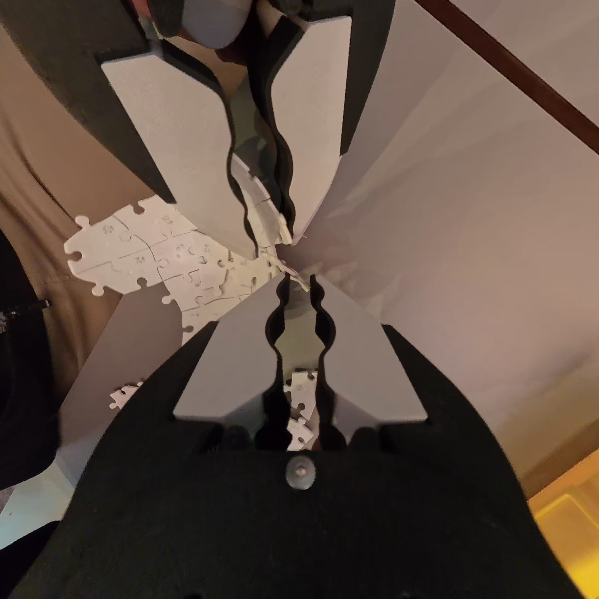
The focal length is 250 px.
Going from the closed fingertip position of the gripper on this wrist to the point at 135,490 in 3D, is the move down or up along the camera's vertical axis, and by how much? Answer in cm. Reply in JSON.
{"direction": "down", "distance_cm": 5.3}

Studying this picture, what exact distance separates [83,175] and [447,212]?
0.284m

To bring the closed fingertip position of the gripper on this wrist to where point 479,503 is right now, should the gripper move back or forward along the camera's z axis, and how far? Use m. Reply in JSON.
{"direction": "back", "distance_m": 0.103}

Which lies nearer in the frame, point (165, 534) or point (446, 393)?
point (165, 534)

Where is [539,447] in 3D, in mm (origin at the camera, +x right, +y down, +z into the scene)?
(144, 89, 151)

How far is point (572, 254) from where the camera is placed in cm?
12.7

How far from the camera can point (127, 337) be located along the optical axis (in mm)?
217

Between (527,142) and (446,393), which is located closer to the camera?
(446,393)

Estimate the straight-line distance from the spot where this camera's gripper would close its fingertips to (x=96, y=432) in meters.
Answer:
0.276

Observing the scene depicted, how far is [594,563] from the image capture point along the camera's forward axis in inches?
4.17

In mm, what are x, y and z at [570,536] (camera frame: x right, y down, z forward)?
(125, 109, 116)

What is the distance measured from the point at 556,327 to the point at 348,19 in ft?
0.556

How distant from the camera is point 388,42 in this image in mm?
128

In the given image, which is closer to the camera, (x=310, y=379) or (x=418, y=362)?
(x=418, y=362)

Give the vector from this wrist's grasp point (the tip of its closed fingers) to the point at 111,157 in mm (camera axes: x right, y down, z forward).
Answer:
(-156, -102, 55)

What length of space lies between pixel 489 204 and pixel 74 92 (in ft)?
0.559

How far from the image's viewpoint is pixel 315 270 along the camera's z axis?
16.3cm

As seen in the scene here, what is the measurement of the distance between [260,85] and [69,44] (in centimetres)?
4.7

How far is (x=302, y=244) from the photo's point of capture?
16.2cm

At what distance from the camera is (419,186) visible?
0.138m

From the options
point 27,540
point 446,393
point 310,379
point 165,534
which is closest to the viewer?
point 165,534

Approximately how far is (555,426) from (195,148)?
0.751 feet

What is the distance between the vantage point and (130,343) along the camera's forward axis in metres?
0.217

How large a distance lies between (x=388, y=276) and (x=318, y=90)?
0.331 ft

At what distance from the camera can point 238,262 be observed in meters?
0.167

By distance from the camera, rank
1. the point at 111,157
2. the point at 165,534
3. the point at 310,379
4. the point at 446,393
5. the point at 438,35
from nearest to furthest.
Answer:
the point at 165,534 → the point at 446,393 → the point at 438,35 → the point at 310,379 → the point at 111,157

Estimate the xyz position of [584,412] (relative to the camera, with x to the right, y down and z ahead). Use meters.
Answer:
(0.160, 0.063, 0.140)
